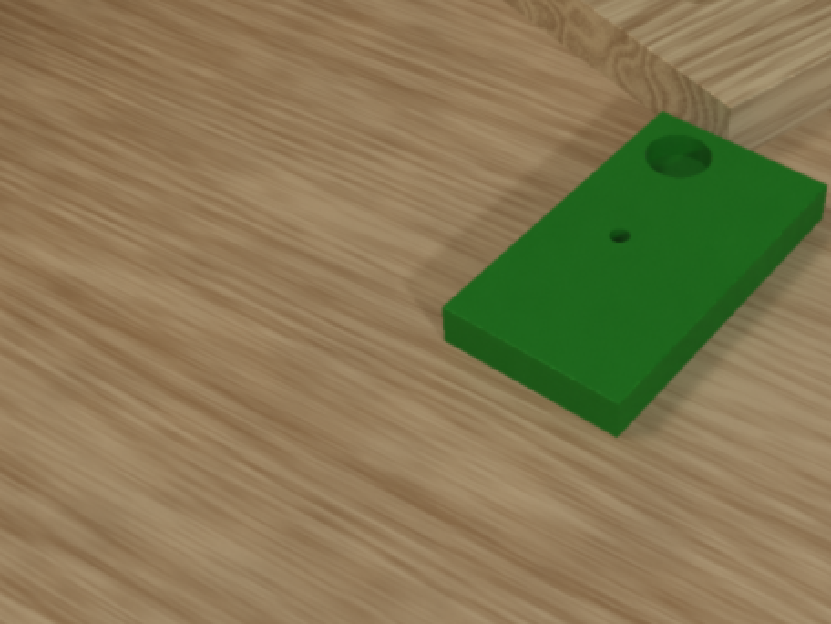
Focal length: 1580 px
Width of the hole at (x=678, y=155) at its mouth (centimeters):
2.9
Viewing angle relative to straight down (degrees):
45
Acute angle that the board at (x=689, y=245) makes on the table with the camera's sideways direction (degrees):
50
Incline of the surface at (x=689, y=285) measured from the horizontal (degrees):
0
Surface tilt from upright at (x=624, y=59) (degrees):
0
